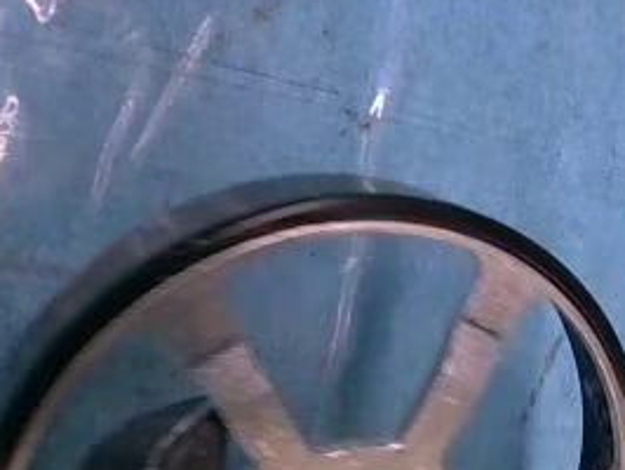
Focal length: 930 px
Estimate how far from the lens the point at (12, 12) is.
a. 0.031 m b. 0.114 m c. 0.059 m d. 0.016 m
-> b
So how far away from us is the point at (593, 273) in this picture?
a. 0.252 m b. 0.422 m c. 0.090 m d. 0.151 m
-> d
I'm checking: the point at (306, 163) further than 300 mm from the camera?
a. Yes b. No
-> b
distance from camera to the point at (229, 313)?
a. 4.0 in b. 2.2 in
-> a
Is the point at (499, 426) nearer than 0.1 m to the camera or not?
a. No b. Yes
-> a
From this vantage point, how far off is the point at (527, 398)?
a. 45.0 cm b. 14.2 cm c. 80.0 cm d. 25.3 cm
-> b
